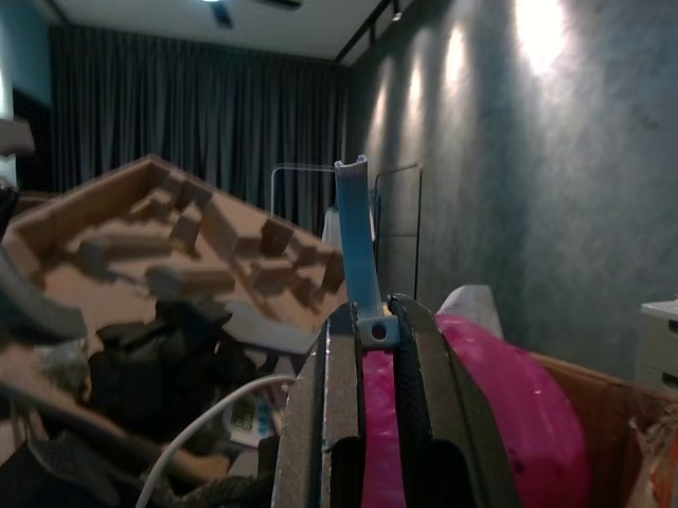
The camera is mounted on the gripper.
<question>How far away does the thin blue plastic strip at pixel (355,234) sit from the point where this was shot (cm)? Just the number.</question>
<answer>11.2</answer>
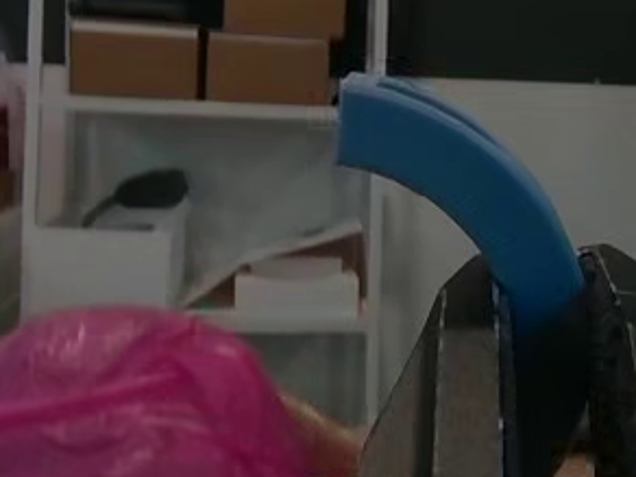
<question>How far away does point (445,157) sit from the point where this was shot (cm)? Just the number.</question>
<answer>9.0</answer>
